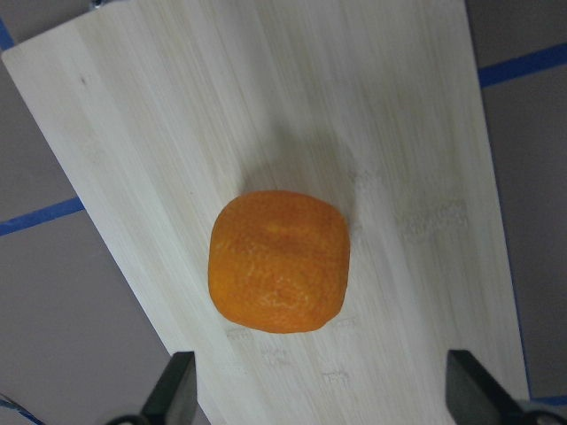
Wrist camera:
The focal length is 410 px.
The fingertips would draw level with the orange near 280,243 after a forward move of 2.7 cm.
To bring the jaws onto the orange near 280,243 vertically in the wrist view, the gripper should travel 4.1 cm up.
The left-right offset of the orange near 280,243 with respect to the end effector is 1.5 cm left.
